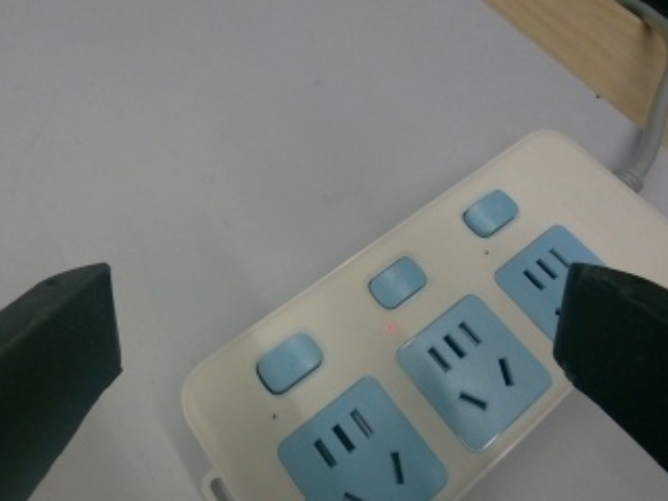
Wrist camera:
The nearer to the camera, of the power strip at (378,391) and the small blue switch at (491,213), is the power strip.
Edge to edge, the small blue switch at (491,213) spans 0.011 meters.
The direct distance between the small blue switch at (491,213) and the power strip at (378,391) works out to 0.070 meters.
